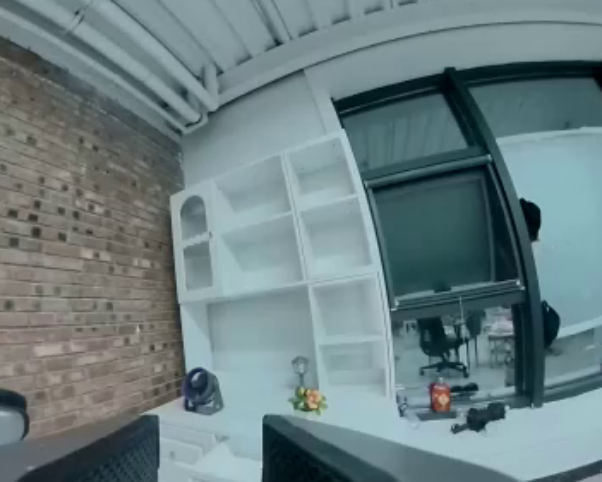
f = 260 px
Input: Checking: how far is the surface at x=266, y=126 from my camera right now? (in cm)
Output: 177.3 centimetres
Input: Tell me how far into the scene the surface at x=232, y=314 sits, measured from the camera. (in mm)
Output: 1496 millimetres
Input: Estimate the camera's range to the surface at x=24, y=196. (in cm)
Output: 64.6 centimetres
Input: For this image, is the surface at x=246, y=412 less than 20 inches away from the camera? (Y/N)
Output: N
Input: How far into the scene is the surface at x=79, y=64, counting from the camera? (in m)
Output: 0.996 metres
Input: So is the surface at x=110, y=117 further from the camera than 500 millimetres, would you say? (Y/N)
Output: Y
